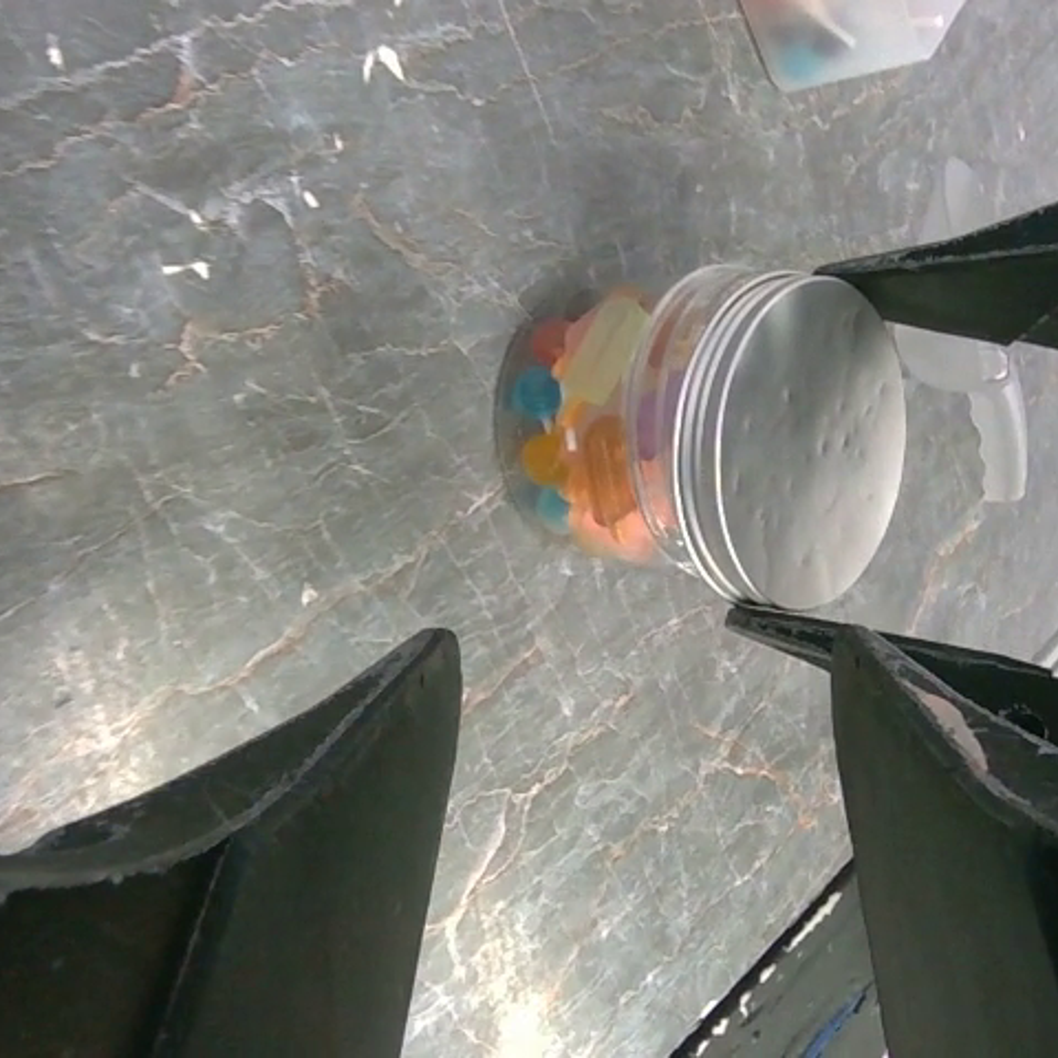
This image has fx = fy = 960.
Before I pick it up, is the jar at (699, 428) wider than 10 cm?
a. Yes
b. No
b
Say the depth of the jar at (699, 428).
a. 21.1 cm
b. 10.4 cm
a
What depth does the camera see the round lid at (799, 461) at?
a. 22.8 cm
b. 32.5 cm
a
